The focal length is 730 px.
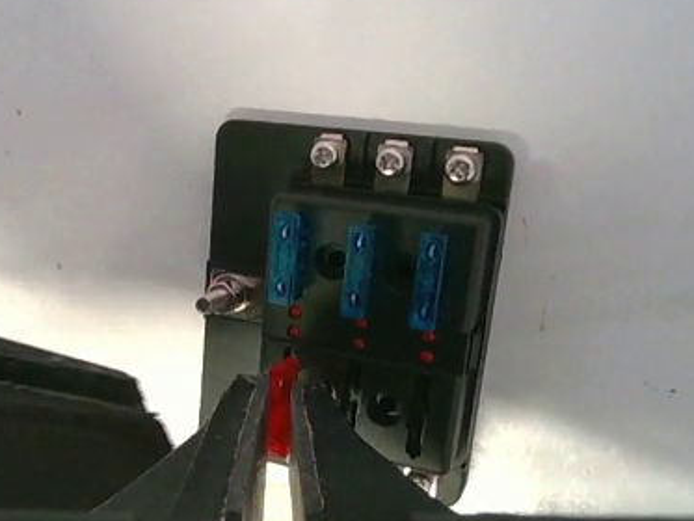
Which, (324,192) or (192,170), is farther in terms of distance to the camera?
(192,170)

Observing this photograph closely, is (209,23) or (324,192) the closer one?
(324,192)

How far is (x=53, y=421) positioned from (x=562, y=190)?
0.367ft

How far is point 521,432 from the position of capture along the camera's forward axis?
16.9cm

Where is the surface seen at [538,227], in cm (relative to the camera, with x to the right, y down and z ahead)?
(4.1, -0.7, 16.2)

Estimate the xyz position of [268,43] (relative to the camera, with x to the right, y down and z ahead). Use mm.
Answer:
(-19, -51, 175)

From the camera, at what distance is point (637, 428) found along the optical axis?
0.528 ft

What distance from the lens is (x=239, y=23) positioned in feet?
0.579

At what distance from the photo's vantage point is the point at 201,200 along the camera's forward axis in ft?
0.611

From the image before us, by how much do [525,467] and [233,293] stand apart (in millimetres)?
80

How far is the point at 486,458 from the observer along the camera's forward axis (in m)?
0.173

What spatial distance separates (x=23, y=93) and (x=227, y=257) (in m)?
0.078

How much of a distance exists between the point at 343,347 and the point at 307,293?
0.045ft

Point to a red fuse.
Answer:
(281, 384)

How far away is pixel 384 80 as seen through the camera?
0.550 ft

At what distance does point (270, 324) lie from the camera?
0.522 ft

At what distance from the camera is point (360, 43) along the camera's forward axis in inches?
6.62

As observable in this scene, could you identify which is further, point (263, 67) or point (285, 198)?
point (263, 67)
